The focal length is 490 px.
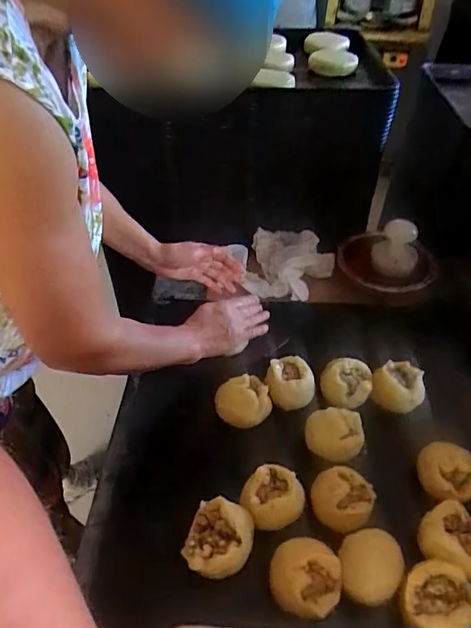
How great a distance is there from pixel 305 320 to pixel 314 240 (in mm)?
198

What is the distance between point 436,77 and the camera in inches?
42.49

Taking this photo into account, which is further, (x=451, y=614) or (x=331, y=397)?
(x=331, y=397)

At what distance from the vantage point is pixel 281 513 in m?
0.588

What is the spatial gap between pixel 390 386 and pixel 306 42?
2.415ft

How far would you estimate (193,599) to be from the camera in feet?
2.047

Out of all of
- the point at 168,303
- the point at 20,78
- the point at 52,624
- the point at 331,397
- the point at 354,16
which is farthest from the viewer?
the point at 354,16

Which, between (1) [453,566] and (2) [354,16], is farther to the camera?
(2) [354,16]

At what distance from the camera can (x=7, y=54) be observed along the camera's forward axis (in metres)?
0.385

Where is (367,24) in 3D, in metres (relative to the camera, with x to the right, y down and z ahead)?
(0.625, -1.370, 2.306)

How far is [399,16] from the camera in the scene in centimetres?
240.1

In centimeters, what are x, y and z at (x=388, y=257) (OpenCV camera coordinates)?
(29.1, -10.7, 92.5)

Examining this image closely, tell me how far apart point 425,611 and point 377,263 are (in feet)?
1.904

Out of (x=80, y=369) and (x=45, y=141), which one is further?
(x=80, y=369)

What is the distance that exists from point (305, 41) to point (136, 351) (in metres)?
0.786

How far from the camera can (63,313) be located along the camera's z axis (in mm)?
508

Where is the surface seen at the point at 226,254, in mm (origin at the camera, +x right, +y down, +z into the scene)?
(-15, -103, 853)

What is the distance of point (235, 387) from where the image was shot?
2.344 feet

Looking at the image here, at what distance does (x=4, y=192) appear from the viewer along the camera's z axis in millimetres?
418

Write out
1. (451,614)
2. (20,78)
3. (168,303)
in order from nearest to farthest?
(20,78) < (451,614) < (168,303)

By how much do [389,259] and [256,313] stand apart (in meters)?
0.294

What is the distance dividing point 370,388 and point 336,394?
0.055m

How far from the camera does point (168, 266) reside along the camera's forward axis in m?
0.820
